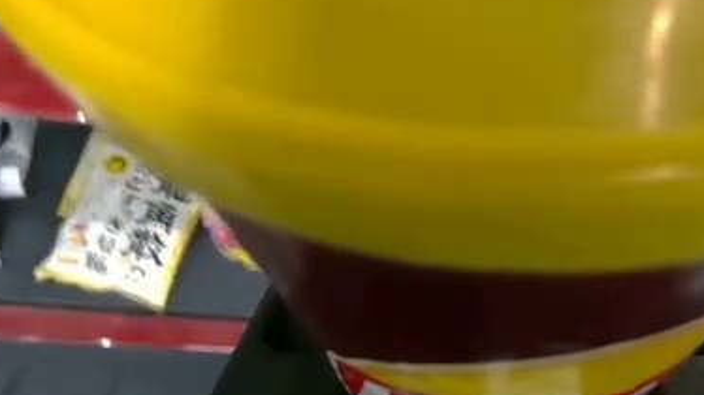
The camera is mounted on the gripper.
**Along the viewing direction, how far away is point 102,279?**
658 mm

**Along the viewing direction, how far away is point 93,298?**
664 mm

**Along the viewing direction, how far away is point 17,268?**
676 mm

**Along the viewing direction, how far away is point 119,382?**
1018 mm

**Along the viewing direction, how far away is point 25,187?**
713 mm

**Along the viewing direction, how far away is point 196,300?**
673 mm

